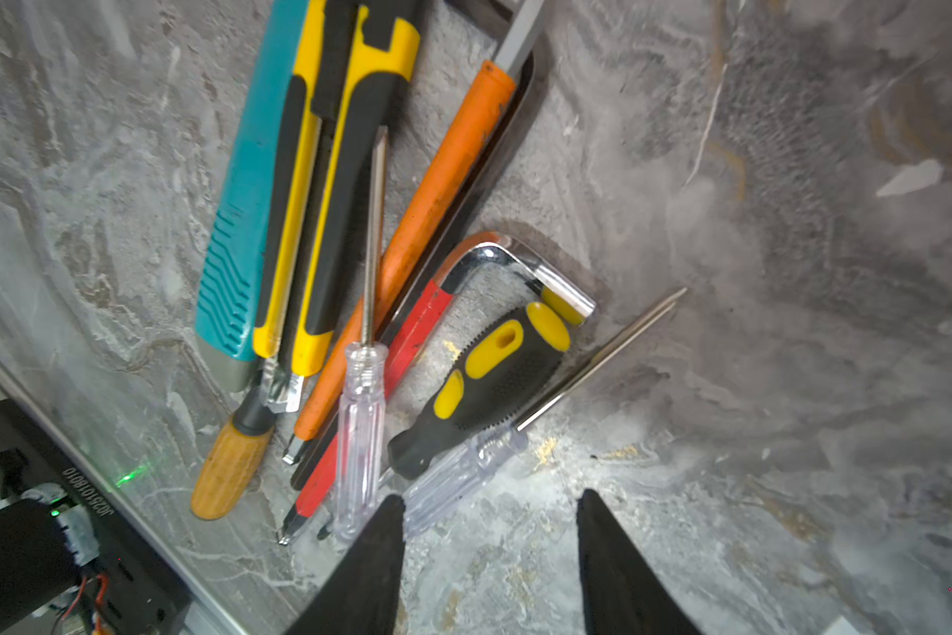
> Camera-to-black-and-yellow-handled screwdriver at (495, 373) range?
4.3 inches.
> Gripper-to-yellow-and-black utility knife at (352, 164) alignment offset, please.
Left by 1.7 inches, up by 2.9 inches.
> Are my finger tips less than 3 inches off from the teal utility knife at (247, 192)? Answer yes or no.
No.
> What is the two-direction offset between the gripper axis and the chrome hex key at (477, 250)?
Left by 0.0 inches, up by 2.0 inches.
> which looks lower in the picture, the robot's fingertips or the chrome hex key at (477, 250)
The robot's fingertips.
